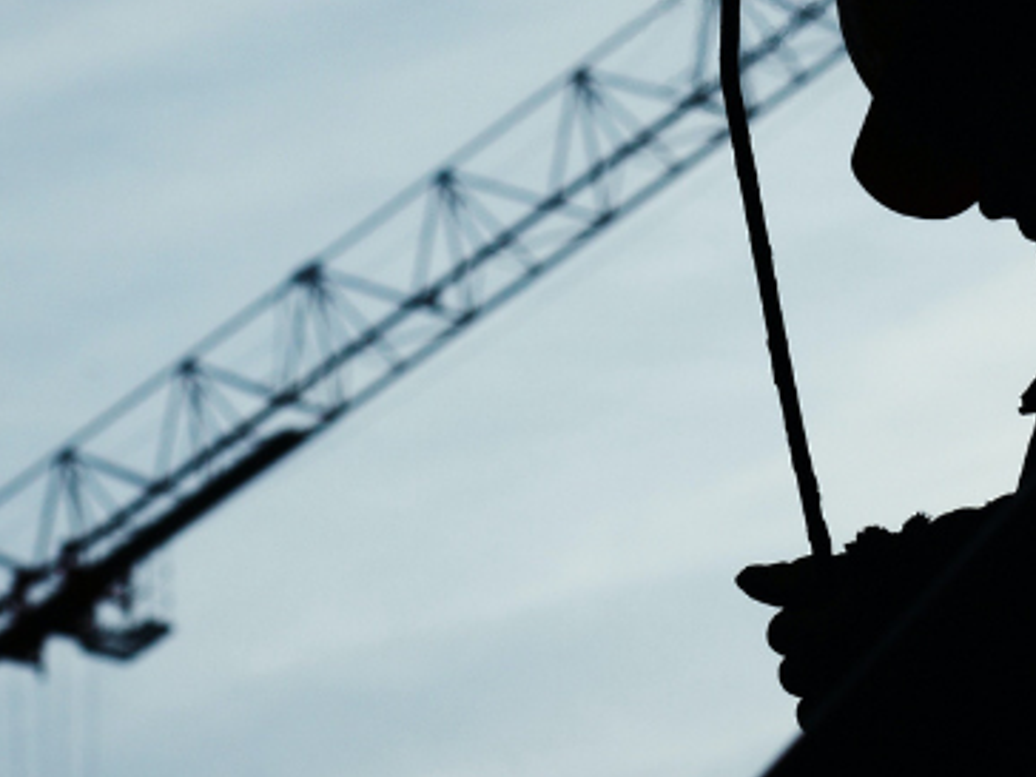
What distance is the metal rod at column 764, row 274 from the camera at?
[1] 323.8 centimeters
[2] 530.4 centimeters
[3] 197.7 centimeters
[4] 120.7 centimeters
3
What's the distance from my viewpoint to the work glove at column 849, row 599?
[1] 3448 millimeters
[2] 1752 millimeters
2
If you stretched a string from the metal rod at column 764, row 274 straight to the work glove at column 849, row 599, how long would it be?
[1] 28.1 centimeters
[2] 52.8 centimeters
1
